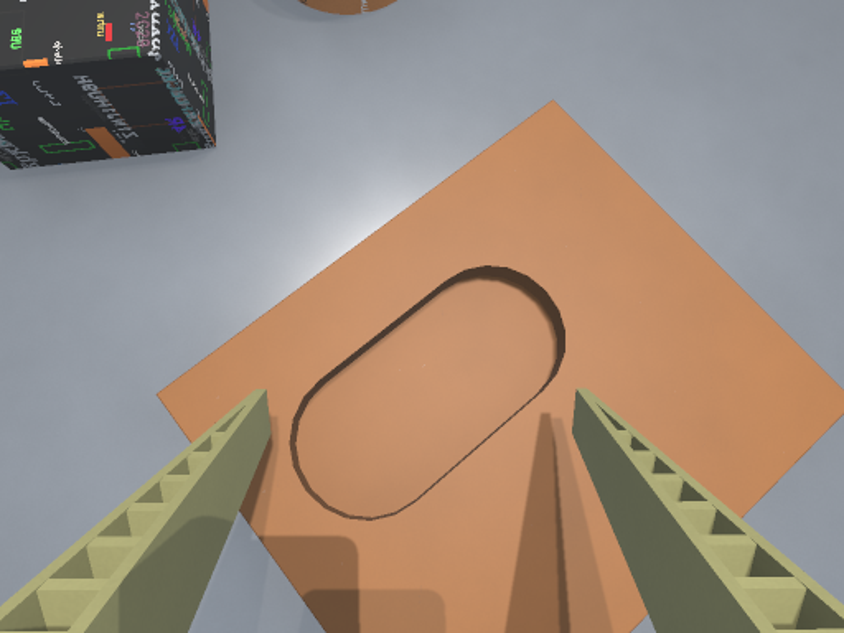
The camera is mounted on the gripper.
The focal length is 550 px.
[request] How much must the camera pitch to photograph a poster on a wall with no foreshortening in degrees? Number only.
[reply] 75
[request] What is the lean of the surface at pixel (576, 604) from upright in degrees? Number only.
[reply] 90
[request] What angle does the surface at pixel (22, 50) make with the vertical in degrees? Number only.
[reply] 90
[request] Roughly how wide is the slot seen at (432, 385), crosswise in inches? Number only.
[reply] 2
